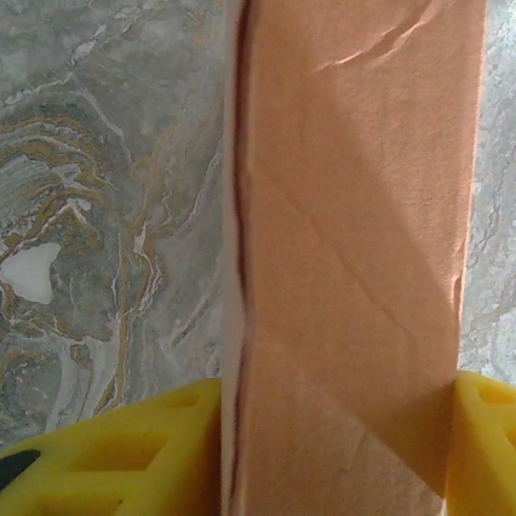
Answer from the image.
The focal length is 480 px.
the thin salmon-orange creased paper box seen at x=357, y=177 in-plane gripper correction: right by 0 inches / up by 2 inches
